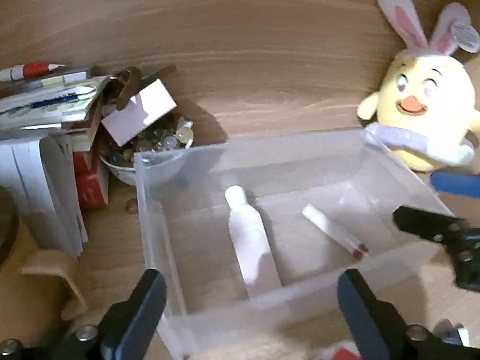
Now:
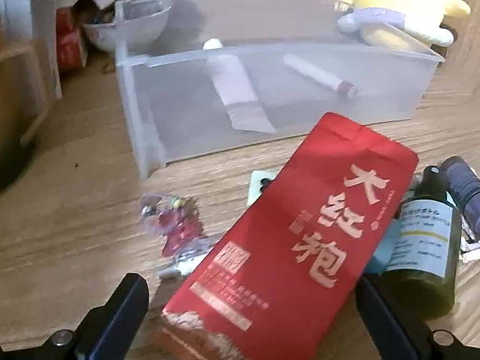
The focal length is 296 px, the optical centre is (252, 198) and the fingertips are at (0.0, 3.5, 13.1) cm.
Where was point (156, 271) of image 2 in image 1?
out of view
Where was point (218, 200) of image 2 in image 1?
out of view
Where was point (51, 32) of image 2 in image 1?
[71, 182]
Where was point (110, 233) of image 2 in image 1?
out of view
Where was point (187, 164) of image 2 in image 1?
[215, 350]
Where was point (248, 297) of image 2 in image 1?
out of view
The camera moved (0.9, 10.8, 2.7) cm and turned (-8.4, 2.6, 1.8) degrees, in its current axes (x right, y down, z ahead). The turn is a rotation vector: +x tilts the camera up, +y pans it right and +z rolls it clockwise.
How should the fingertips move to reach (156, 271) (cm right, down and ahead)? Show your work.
In image 1: out of view, so can't triangulate
Depth ≈ 13.8 cm
Right of the camera ≈ -4.7 cm
Down from the camera ≈ 3.6 cm
From the fingertips = (right, down, depth) - fingertips = (-4.7, 3.6, 13.8) - (0.0, 3.5, 13.1) = (-4.7, 0.1, 0.7) cm
Between the fingers? maybe
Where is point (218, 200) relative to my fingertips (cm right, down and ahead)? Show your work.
In image 1: out of view, so can't triangulate
Depth ≈ 17.1 cm
Right of the camera = (x - centre x) * depth / focal length = (218 - 252) * 17.1 / 296 = -2.0 cm
Down from the camera = (y - centre y) * depth / focal length = (200 - 198) * 17.1 / 296 = 0.1 cm
From the fingertips = (right, down, depth) - fingertips = (-2.0, 0.1, 17.1) - (0.0, 3.5, 13.1) = (-2.0, -3.4, 4.0) cm
Between the fingers? no
